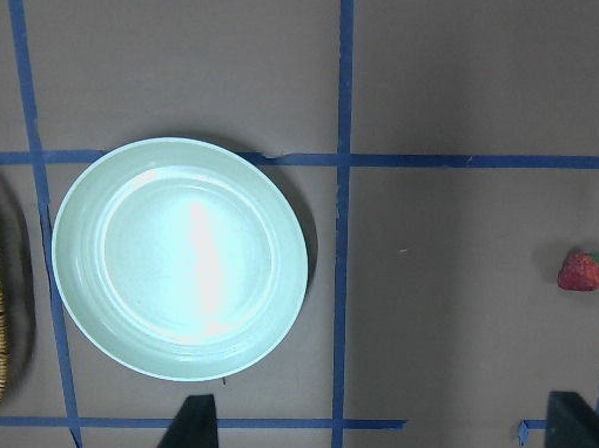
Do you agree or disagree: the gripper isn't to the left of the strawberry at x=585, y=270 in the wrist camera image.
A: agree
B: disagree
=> B
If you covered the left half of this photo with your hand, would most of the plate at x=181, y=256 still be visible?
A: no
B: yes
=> A
